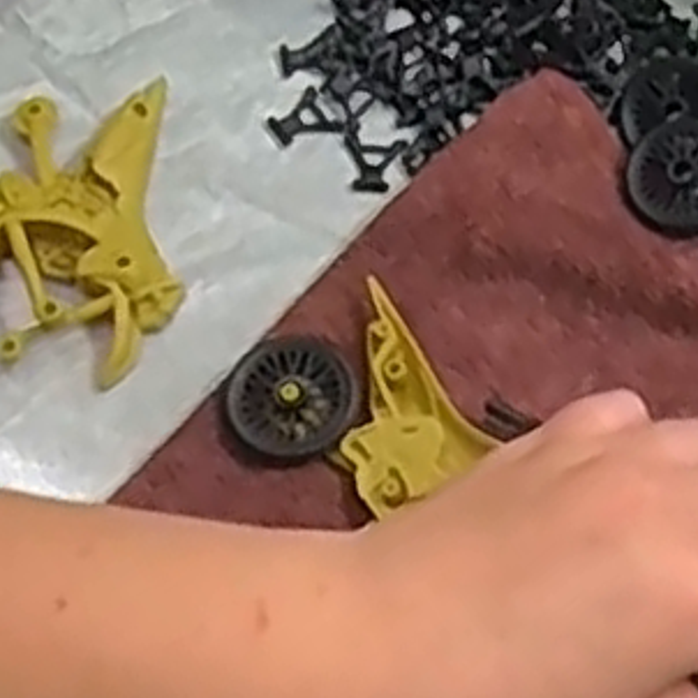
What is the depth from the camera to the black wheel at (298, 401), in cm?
41.2
